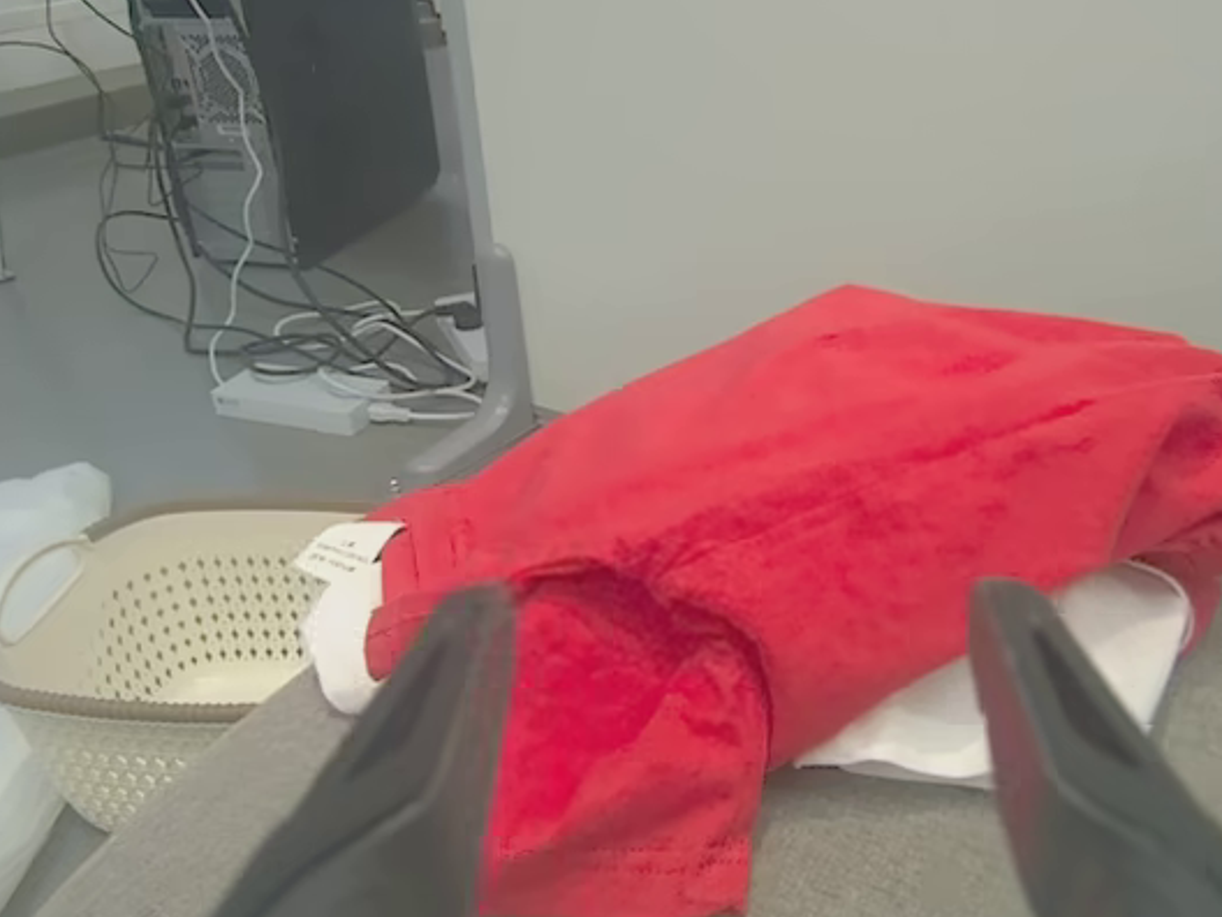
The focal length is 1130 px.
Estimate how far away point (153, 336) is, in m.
1.513
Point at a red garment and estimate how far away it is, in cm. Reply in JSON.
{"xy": [746, 526], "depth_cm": 27.9}
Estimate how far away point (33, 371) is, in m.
1.430
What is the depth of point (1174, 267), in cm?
76.3
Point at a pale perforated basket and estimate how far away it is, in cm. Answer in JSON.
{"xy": [160, 642], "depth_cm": 85.7}
